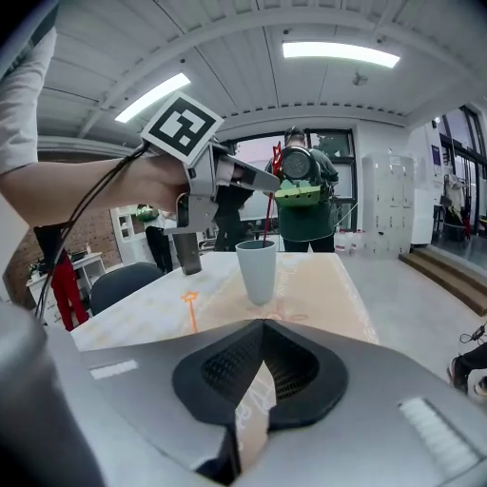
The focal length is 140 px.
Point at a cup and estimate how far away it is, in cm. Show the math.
Location: (257, 270)
Endpoints: (241, 272), (275, 272)
Apparent size = 275 − 241 = 34 px
Real size ≈ 6.8 cm
Distance = focal length × real size / apparent size = 140 × 6.8 / 34 = 28.0 cm
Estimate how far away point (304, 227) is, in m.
1.155
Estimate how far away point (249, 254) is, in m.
0.255
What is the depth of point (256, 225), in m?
3.280
